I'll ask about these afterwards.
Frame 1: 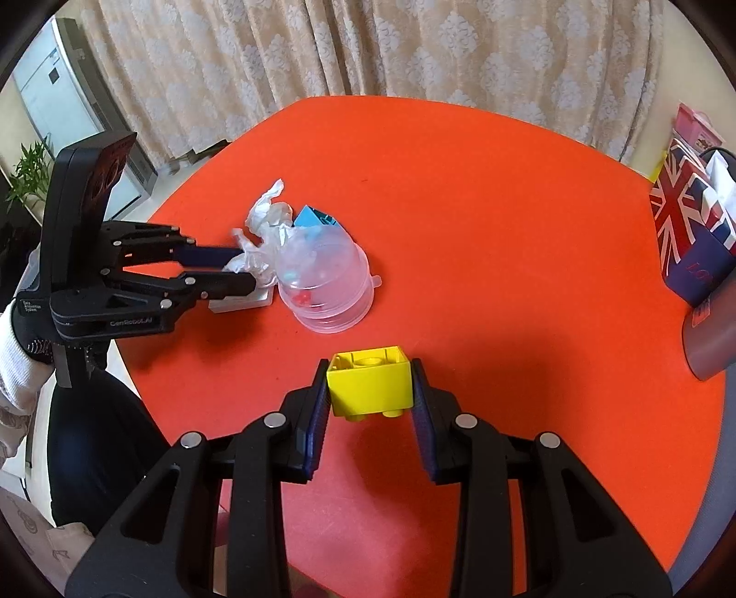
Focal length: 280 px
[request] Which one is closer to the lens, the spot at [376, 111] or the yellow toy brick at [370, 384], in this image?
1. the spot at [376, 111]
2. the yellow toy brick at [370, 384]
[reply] 2.
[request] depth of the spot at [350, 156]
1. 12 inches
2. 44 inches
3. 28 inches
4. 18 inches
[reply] 1.
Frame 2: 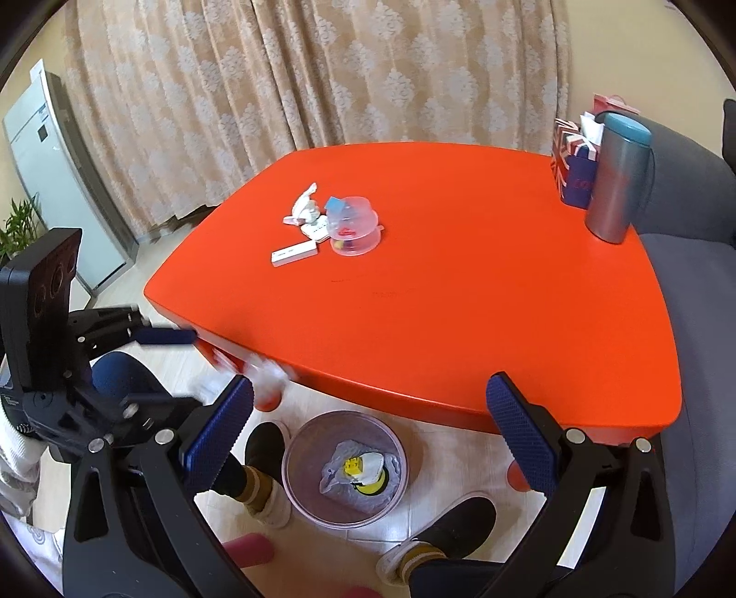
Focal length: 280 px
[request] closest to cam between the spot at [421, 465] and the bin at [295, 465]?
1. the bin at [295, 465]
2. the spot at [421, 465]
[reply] 1.
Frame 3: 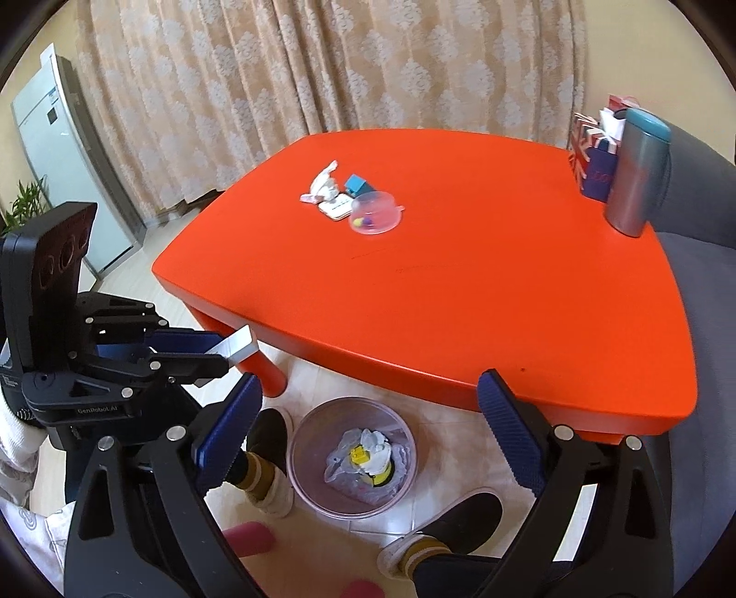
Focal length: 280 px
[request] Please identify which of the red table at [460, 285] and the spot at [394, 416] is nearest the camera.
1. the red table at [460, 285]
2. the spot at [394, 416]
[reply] 1.
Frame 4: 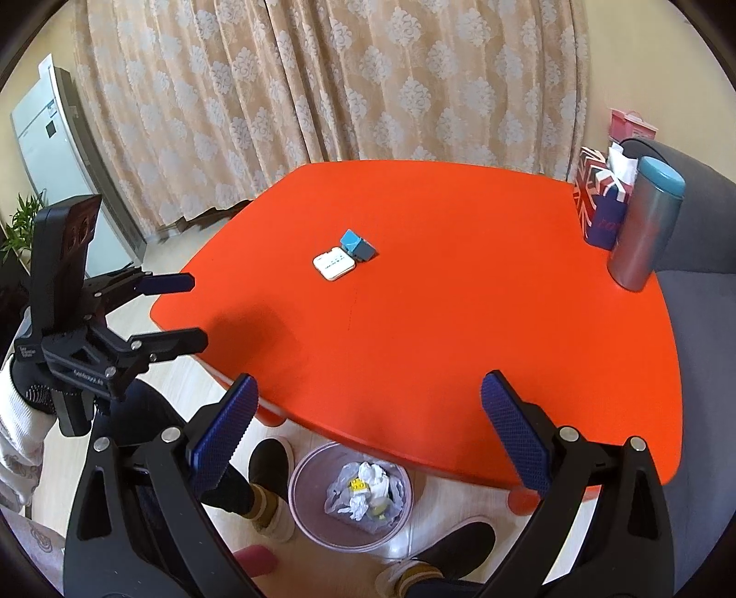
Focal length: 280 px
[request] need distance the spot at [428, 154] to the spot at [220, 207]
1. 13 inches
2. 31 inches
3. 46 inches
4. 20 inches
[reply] 3.
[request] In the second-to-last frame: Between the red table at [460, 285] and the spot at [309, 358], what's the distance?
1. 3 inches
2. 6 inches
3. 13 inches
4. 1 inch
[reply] 2.
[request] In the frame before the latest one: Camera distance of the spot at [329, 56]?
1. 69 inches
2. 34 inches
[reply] 2.
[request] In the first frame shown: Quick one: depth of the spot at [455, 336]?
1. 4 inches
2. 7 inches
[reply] 2.
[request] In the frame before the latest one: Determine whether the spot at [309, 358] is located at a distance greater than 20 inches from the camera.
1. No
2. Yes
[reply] 1.
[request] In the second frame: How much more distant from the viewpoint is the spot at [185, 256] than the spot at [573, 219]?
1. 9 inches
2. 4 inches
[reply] 2.
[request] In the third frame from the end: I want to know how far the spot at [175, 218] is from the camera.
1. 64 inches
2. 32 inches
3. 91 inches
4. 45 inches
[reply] 1.
